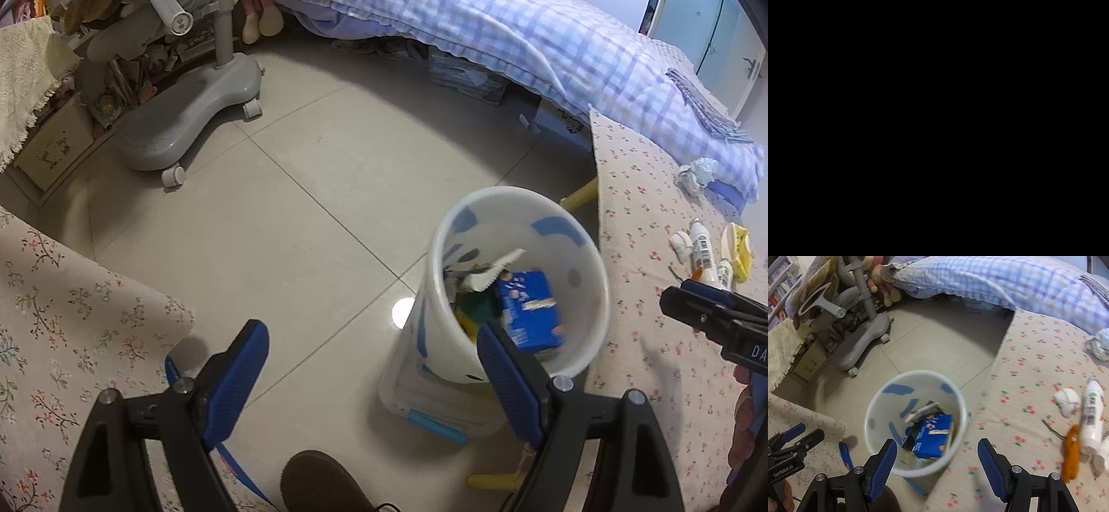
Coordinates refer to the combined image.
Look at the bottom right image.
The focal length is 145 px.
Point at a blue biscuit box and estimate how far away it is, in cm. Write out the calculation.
Location: (933, 437)
Edges: (924, 459), (941, 414)
Span in the image = √((941 - 924)² + (459 - 414)²) = 48 px
Physical span ≈ 9.3 cm
Distance = focal length × physical span / span in the image = 145 × 9.3 / 48 = 28.1 cm
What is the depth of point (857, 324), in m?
1.144
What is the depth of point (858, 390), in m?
0.765
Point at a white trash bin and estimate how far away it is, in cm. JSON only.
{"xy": [880, 400], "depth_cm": 27.0}
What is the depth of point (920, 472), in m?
0.185
